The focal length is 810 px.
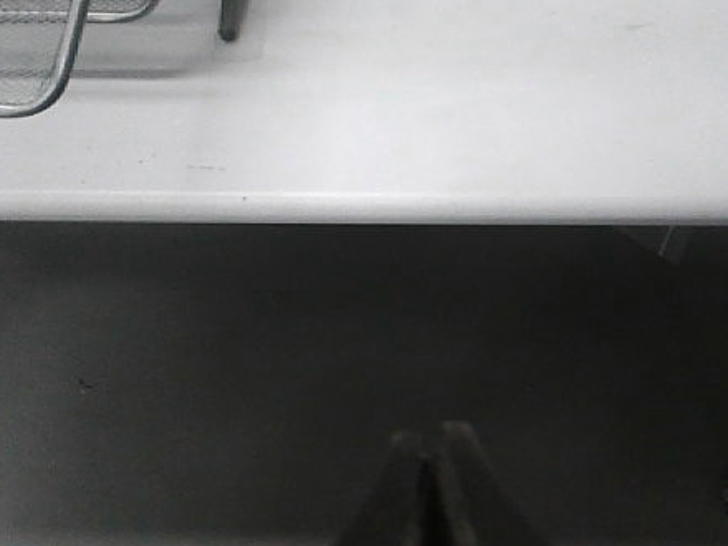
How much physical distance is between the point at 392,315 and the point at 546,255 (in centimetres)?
24.8

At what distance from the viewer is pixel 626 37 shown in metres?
0.479

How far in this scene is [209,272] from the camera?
125.4 centimetres

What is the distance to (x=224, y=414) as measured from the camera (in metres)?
1.170

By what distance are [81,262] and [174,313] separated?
176mm

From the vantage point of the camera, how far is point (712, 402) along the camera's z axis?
3.578ft

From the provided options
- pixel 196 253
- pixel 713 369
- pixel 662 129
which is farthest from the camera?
pixel 196 253

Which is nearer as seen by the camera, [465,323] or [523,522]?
[523,522]

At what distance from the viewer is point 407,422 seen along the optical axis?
1136mm

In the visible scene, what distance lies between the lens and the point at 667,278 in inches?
46.25

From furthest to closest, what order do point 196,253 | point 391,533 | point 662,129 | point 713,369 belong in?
point 196,253, point 713,369, point 662,129, point 391,533

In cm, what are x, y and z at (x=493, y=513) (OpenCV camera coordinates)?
(1.4, 2.6, 8.6)

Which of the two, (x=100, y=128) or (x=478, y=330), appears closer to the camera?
(x=100, y=128)

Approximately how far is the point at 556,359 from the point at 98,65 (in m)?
0.812

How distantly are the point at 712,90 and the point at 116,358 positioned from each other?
0.976 m

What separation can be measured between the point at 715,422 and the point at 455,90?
0.800 meters

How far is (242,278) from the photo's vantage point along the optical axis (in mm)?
1242

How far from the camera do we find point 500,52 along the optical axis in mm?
482

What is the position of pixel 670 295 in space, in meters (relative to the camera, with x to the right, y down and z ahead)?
(0.448, 0.033, 1.164)

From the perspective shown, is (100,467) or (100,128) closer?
(100,128)

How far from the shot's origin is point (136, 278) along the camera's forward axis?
1.266 meters

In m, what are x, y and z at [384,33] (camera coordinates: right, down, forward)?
(0.013, -0.145, 0.496)

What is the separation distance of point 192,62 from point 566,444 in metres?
0.790
